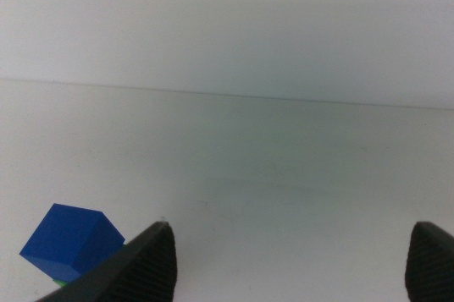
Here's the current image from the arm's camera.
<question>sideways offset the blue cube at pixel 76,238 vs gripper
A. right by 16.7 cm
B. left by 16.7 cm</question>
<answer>B</answer>
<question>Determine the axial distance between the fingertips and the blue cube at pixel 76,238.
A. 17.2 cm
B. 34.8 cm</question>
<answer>A</answer>
